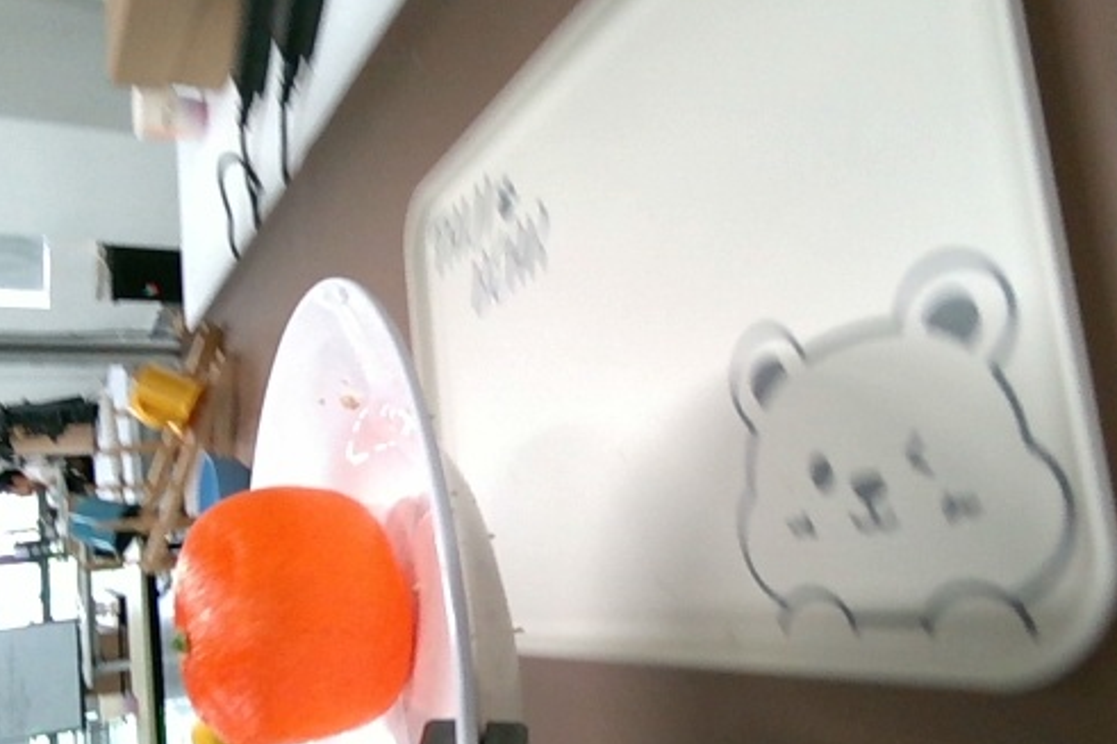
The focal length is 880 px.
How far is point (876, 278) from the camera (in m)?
0.26
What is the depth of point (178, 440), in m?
1.08
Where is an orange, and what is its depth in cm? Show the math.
Position in the image: (292, 594)
Edge pixels: (276, 487), (312, 739)
Apparent size = √((312 - 276)² + (739 - 487)²) = 255 px
Physical size ≈ 6.7 cm
Distance from the camera = focal length · physical size / apparent size = 880 · 6.7 / 255 = 23.1 cm
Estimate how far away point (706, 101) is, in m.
0.32
